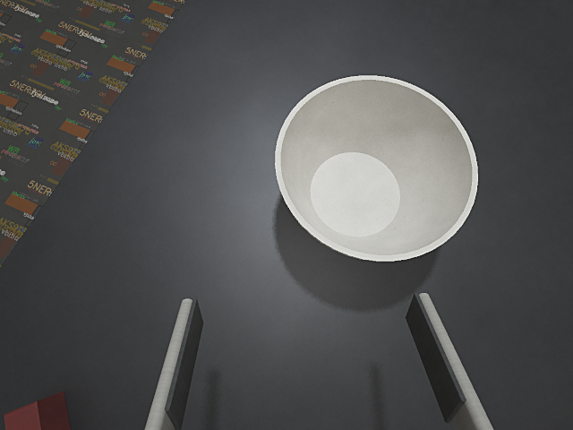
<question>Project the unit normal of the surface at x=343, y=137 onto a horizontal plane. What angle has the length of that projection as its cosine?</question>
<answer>Roughly 29°</answer>
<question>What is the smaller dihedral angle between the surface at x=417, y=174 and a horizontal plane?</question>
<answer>Roughly 63°</answer>
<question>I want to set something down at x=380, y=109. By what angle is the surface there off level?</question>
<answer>Roughly 70°</answer>
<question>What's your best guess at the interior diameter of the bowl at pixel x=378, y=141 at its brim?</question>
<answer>Roughly 107 millimeters</answer>
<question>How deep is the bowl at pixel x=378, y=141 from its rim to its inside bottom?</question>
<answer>Roughly 53 millimeters</answer>
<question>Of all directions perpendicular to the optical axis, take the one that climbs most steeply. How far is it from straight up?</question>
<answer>Roughly 74°</answer>
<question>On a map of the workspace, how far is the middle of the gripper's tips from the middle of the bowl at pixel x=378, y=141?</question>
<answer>Roughly 90 millimeters</answer>
